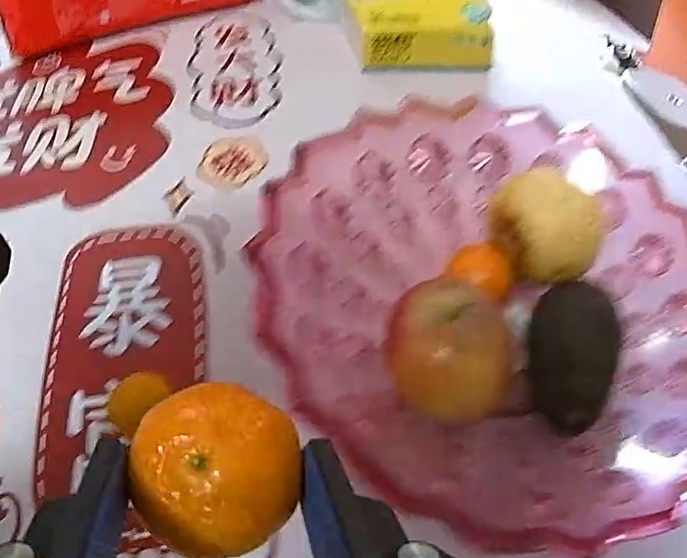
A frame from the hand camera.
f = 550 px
<question>Tell me the distance from the camera to the red apple at 450,354. I need it in centimeters.</question>
<answer>23.2 cm</answer>
<question>Could you estimate how far the dark avocado at 574,354 is from the camera, in centimeters?</question>
<answer>24.8 cm</answer>
<question>From the viewpoint of this shot, is the pink scalloped fruit plate at 648,500 under 12 cm away? (yes/no)</question>
<answer>no</answer>
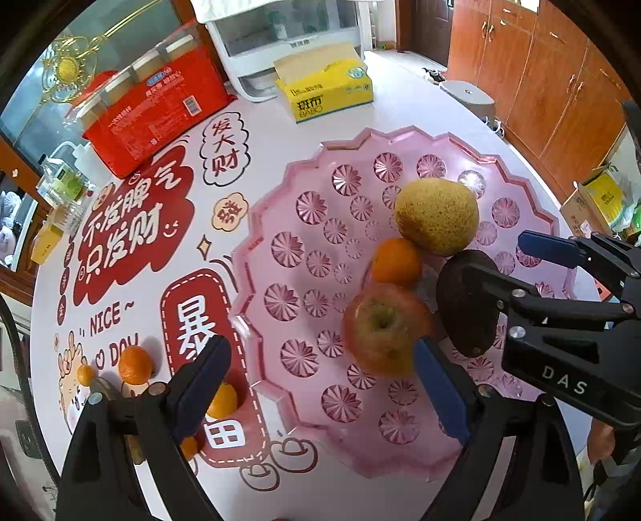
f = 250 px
<question>Tell me the distance from the camera to the yellow tissue box at 329,92. I need it in centimeters.</question>
<answer>28.7 cm</answer>
<question>Could you estimate how far the pink scalloped tray at 257,248 is from the camera, in centimeters?</question>
<answer>17.6 cm</answer>
<question>From the viewpoint of this shot, is the dark avocado at 469,304 under 9 cm away? (yes/no)</question>
<answer>no</answer>
